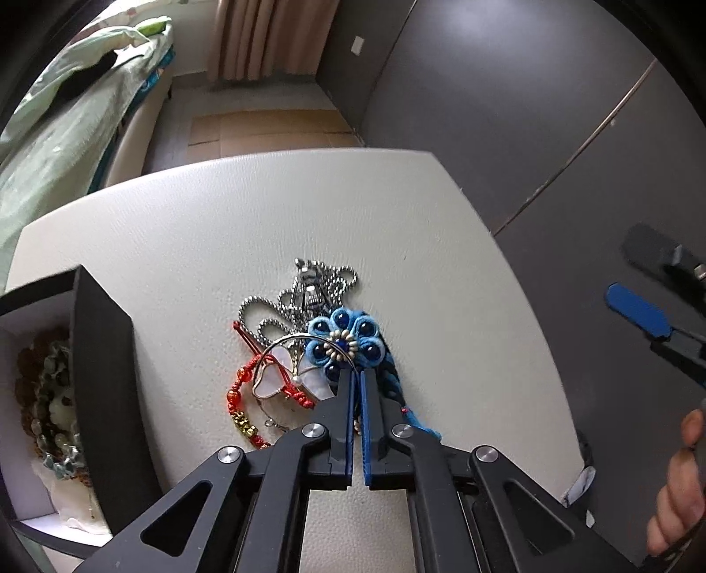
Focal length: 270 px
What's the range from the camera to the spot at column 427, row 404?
About 143 millimetres
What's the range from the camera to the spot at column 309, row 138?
About 898 millimetres
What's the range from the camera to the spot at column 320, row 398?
About 120 millimetres
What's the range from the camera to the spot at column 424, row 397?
About 145 millimetres
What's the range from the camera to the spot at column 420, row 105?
About 632 millimetres
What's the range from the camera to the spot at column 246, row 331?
About 132 millimetres
